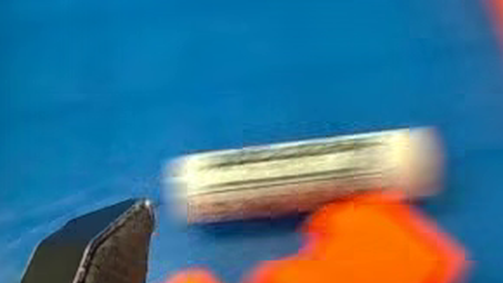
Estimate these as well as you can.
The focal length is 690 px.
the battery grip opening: 1.5 cm.
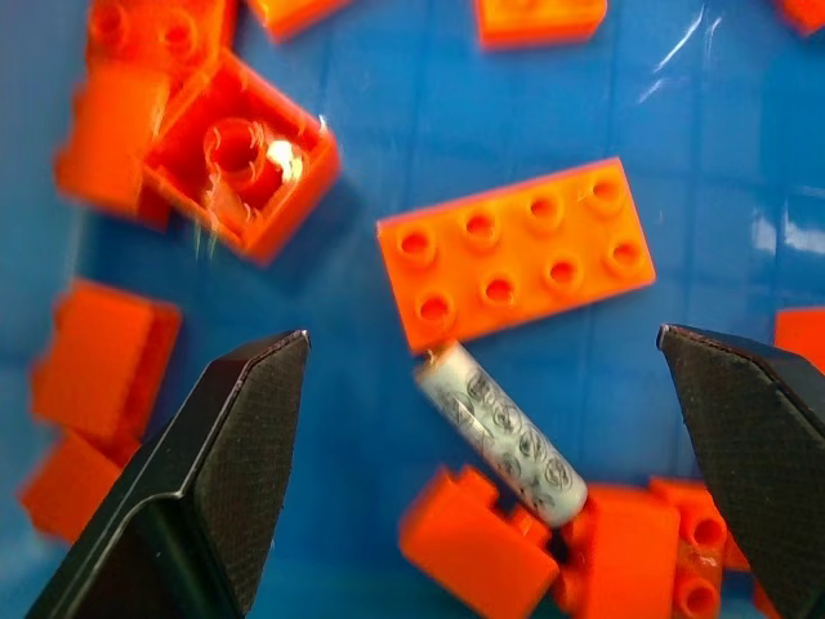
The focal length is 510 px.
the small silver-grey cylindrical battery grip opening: 1.3 cm.
